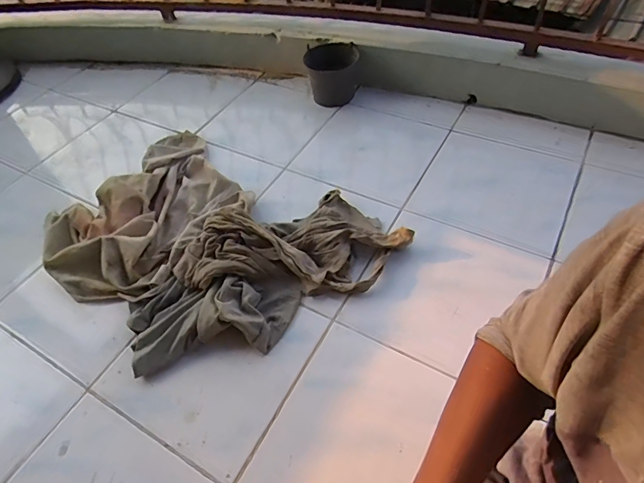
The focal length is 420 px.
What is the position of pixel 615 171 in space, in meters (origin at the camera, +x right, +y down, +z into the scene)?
(0.661, -0.158, 0.944)

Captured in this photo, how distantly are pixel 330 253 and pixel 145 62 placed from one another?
1.148m

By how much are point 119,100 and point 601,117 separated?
1.611 metres

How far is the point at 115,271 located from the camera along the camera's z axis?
789 millimetres

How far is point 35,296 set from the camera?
812mm

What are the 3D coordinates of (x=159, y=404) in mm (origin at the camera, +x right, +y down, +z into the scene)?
(-262, 263, 676)

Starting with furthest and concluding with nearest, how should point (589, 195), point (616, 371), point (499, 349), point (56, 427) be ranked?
point (589, 195) → point (56, 427) → point (499, 349) → point (616, 371)

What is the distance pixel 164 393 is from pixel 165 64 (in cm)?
119.7

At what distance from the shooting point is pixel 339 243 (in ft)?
2.597

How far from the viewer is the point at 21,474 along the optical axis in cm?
63.2

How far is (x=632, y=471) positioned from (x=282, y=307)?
0.577m

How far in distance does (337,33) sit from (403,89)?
24.3cm

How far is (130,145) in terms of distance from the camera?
188.5 cm

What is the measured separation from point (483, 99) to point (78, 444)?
119.7 centimetres

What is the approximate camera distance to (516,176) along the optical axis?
101.6 centimetres

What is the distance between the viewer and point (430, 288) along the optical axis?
786 mm

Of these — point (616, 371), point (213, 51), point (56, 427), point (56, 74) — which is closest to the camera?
point (616, 371)

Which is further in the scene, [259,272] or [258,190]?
[258,190]

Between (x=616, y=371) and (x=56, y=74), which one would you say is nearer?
(x=616, y=371)

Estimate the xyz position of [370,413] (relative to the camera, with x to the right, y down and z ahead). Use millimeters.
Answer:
(74, 265, 645)

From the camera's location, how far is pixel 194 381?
0.693 m

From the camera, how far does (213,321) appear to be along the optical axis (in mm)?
695
